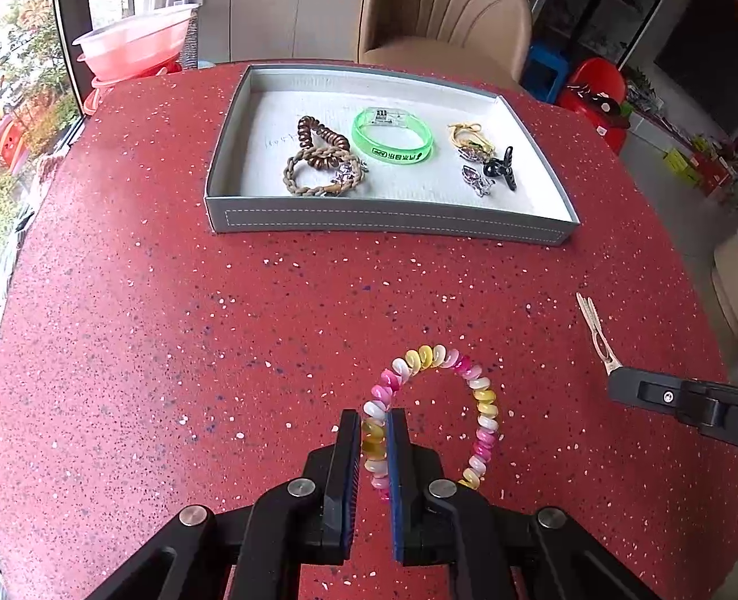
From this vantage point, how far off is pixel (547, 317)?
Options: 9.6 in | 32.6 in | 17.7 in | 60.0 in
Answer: 9.6 in
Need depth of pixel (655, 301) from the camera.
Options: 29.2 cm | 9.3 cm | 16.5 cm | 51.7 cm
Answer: 29.2 cm
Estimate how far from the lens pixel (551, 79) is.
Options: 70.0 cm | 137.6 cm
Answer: 137.6 cm
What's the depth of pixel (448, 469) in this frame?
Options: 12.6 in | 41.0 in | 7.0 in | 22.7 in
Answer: 7.0 in
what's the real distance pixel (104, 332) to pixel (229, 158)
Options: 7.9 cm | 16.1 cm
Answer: 16.1 cm
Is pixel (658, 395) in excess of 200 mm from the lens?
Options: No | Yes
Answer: No
